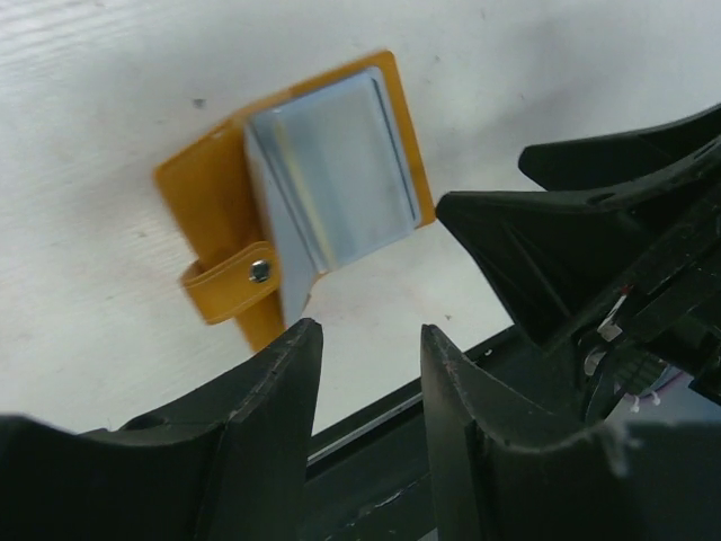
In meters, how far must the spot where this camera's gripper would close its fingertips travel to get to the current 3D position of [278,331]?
0.089

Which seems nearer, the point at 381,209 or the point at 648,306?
the point at 648,306

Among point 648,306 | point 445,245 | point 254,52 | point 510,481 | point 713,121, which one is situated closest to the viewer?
point 510,481

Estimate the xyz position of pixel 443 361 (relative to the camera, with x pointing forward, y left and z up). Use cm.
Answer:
(10.6, -1.8, -2.0)

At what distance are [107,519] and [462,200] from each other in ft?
0.589

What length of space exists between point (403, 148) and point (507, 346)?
7.60 inches

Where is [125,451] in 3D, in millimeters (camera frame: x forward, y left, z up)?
(43, 20, -16)

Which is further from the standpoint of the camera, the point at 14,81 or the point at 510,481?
the point at 14,81

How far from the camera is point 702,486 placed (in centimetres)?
2.9

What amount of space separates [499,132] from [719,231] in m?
0.190

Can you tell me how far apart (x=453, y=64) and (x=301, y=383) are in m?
0.227

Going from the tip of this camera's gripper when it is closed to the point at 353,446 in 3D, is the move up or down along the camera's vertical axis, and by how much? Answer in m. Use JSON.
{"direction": "down", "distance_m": 0.110}

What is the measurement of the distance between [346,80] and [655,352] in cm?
19.2

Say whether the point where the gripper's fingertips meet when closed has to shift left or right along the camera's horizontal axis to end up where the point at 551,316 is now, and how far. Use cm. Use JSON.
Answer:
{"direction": "right", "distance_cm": 7.5}

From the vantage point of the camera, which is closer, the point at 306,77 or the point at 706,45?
the point at 306,77

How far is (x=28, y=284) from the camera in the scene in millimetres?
232

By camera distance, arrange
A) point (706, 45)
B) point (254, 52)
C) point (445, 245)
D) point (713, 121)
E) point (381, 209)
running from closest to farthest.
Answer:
point (713, 121) < point (254, 52) < point (381, 209) < point (445, 245) < point (706, 45)

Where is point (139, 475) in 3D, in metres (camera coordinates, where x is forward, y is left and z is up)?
(0.047, 0.021, -0.019)

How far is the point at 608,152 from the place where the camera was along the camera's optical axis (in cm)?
23.2

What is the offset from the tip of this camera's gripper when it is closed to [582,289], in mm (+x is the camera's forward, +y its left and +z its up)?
(31, -82, 12)

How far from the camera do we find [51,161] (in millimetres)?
219

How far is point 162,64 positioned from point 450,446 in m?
0.214

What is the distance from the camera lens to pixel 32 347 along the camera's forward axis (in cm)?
24.3

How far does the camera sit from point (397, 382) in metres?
0.351

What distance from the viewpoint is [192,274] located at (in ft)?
0.646

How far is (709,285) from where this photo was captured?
0.158 meters

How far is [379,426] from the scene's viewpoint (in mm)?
358
